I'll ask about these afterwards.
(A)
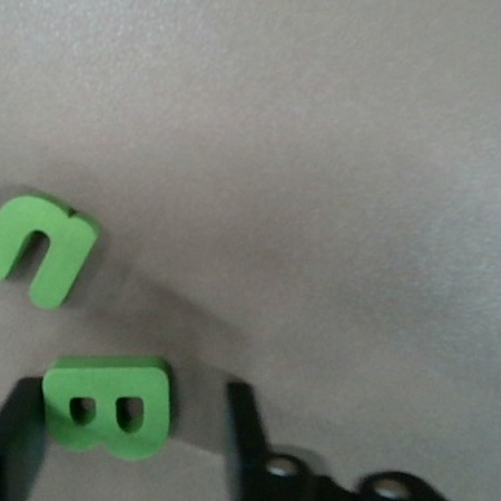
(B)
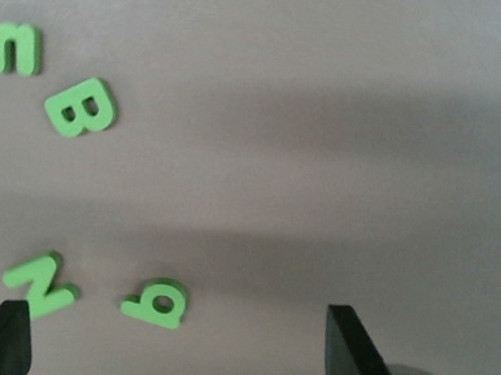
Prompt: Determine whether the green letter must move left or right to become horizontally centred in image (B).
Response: Right.

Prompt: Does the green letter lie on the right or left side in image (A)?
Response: Left.

